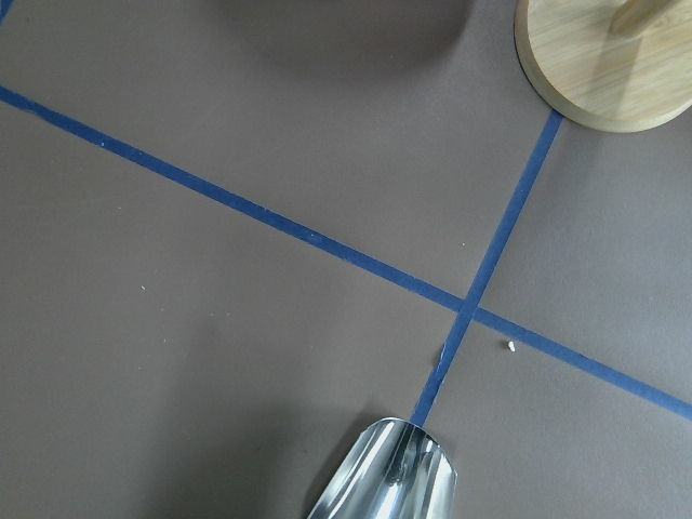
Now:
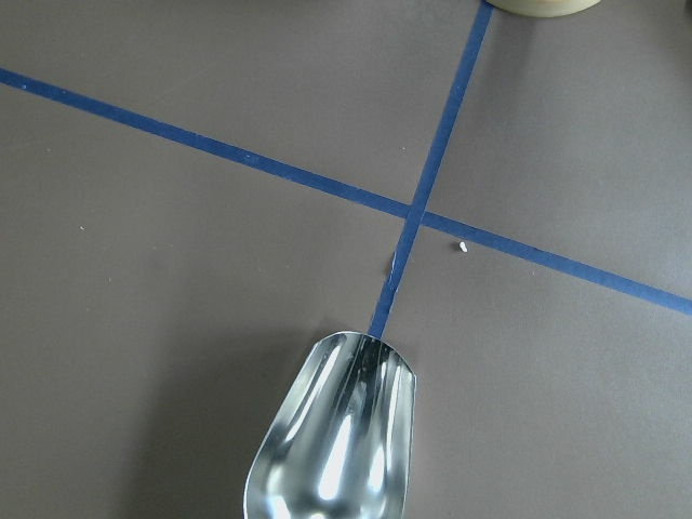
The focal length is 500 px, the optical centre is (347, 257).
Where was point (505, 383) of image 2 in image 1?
[539, 484]
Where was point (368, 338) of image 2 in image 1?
[411, 427]
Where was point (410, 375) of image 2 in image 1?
[449, 467]
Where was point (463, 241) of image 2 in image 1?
[512, 341]
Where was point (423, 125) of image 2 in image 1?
[484, 223]
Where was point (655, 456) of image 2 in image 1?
out of view
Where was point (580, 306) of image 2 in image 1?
[618, 416]
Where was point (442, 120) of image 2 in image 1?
[503, 220]
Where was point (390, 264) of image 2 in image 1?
[439, 355]
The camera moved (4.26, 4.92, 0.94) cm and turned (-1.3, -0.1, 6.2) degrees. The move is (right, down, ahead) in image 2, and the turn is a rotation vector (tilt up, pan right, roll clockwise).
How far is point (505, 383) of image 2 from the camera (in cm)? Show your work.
Same point in image 1: (539, 484)
Lens distortion: small
With the camera's turn undone = (539, 484) rotated by (1.3, 0.1, -6.2) degrees = (561, 449)
Parallax in y = 449 − 383 = 66 px
Pixels from centre = 449 − 257 = 192 px
Depth = (focal length × move down − pixels from centre × move ahead) / parallax = (500 × 4.92 − 192 × 0.94) / 66 = (2460 − 180.48) / 66 = 2279.52 / 66 = 34.5 cm
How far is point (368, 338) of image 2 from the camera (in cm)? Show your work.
Same point in image 1: (411, 427)
Lens distortion: small
With the camera's turn undone = (411, 427) rotated by (1.3, 0.1, -6.2) degrees = (429, 407)
Parallax in y = 407 − 338 = 69 px
Pixels from centre = 407 − 257 = 150 px
Depth = (focal length × move down − pixels from centre × move ahead) / parallax = (500 × 4.92 − 150 × 0.94) / 69 = (2460 − 141) / 69 = 2319 / 69 = 33.6 cm
